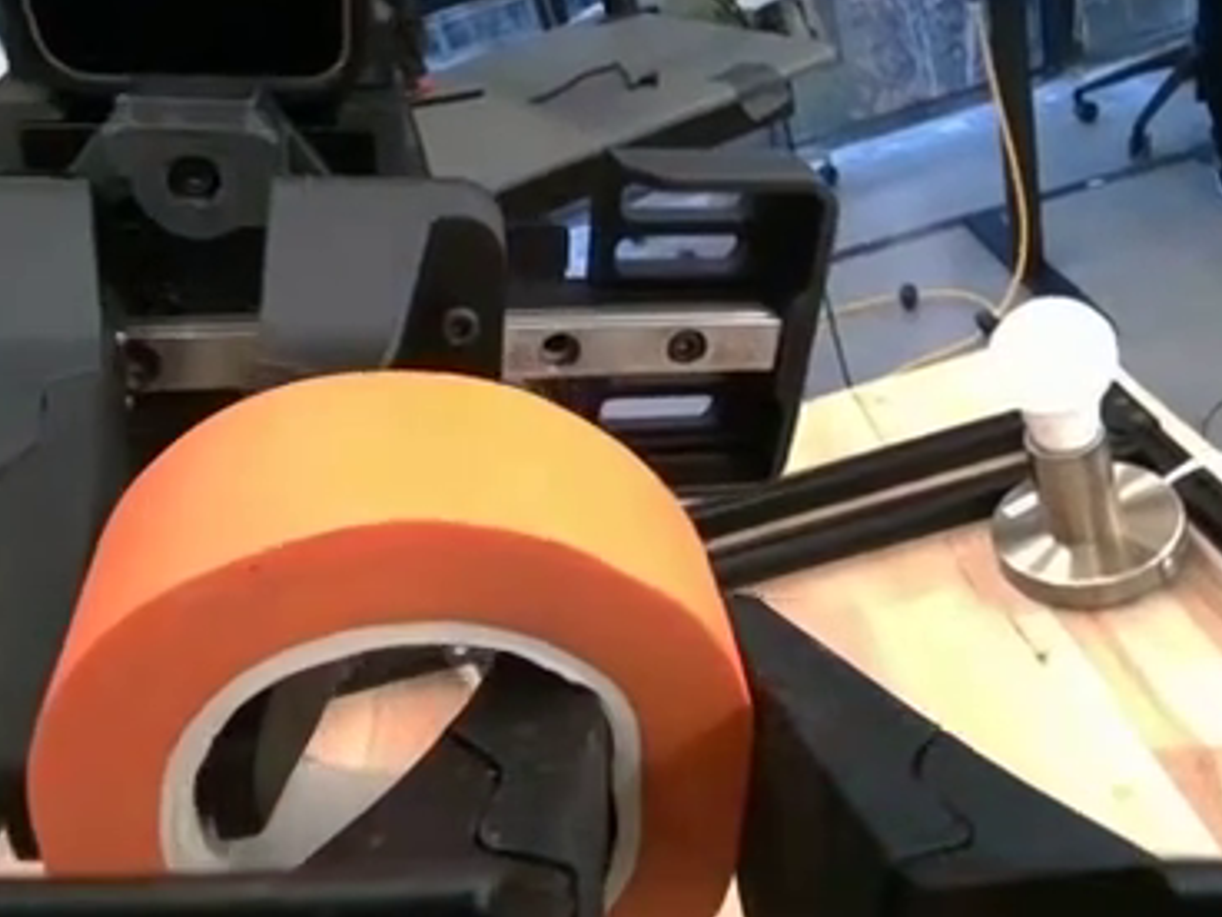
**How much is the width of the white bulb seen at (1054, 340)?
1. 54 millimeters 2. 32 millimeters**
1.

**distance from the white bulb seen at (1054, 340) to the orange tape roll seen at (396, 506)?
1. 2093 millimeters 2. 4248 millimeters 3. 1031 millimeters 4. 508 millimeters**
4.

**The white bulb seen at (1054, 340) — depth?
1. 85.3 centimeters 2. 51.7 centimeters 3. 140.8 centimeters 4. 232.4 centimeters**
2.

